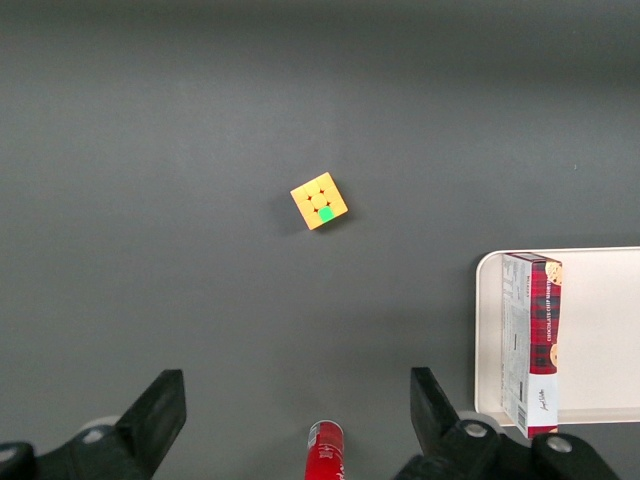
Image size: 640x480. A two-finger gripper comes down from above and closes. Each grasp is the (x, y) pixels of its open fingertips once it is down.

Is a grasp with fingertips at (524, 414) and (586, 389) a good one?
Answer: No

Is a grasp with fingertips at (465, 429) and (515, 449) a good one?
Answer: No

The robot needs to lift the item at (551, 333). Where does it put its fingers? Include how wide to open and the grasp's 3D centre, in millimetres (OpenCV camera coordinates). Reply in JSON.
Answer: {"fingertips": [[502, 362], [564, 336]], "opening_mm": 86, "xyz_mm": [272, 134, 497]}

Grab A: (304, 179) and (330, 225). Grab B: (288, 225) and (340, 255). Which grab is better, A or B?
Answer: A

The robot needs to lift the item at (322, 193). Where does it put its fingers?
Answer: [[294, 214], [343, 189]]

